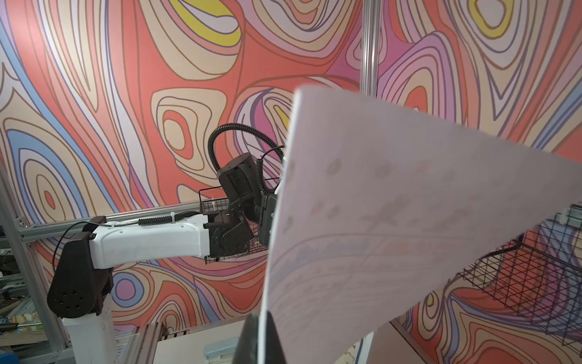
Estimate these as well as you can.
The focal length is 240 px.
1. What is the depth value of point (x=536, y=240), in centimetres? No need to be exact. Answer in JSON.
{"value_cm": 47}
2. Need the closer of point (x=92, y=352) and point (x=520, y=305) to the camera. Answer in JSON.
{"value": "point (x=92, y=352)"}
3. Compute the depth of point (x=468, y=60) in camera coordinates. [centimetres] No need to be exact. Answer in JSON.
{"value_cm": 54}
